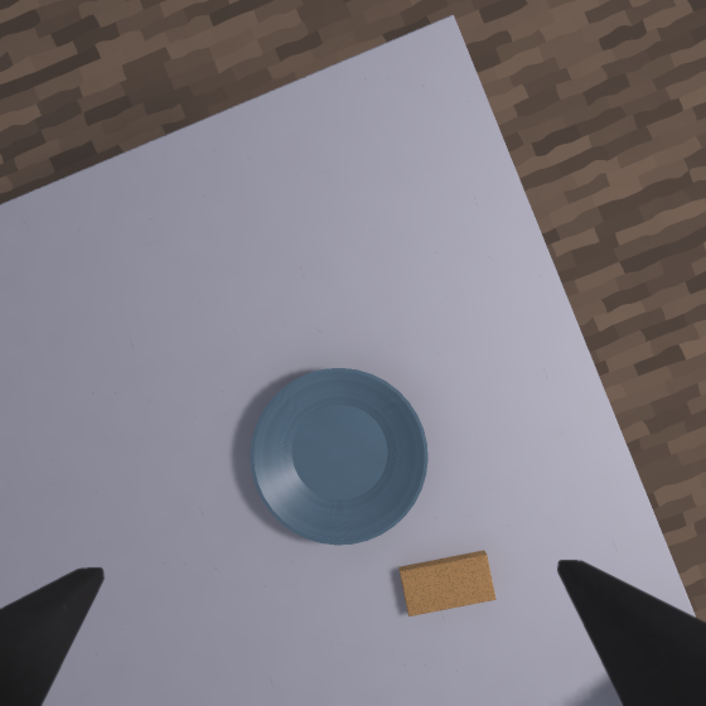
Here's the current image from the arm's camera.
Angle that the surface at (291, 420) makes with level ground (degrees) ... 29
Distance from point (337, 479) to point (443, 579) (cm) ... 12.5
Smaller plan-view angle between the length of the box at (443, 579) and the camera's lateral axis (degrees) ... 12
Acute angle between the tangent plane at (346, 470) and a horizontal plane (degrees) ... 0
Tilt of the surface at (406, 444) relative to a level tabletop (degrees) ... 32
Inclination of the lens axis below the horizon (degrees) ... 89
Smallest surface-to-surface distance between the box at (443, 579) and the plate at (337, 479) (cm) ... 4.1
